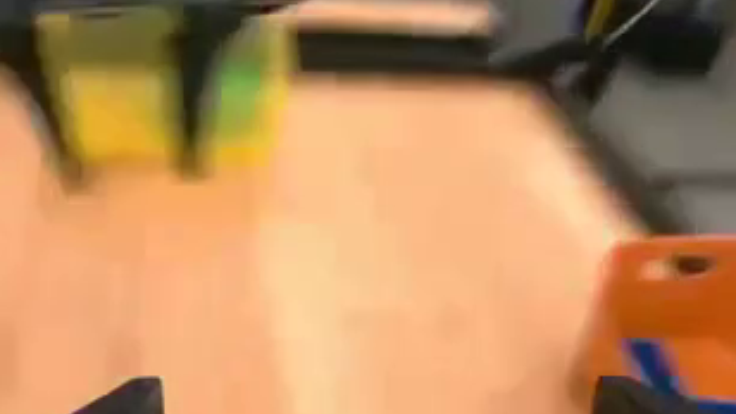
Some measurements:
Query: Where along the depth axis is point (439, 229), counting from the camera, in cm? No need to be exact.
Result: about 55 cm
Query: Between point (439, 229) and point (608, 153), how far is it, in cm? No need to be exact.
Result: about 19 cm
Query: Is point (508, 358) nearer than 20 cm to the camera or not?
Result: no
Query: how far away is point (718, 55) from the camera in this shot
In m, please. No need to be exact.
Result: about 3.11 m
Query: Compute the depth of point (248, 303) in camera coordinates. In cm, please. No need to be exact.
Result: about 45 cm
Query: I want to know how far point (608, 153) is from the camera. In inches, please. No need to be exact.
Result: about 26 in
